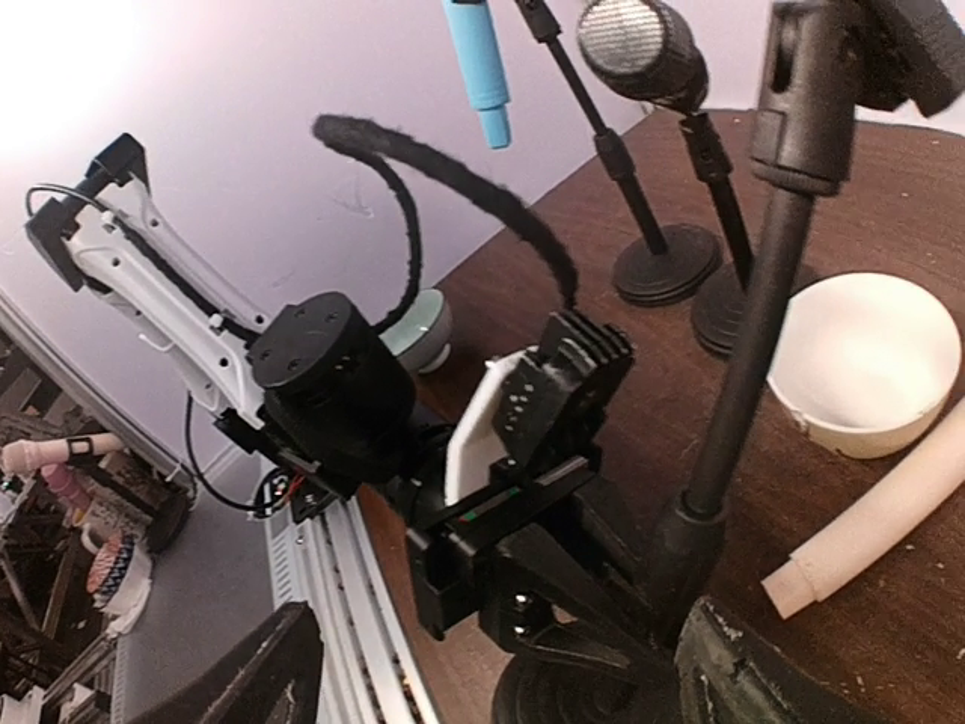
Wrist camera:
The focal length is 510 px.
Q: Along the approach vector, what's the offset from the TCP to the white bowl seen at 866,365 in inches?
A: 6.9
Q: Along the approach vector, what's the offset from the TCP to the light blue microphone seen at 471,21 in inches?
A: 12.6
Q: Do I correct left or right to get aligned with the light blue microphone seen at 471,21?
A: left
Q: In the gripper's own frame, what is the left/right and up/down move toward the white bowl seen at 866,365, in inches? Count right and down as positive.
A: [9.2, 0.9]
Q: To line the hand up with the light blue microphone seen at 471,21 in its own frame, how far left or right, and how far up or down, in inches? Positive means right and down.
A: [-0.6, -7.2]
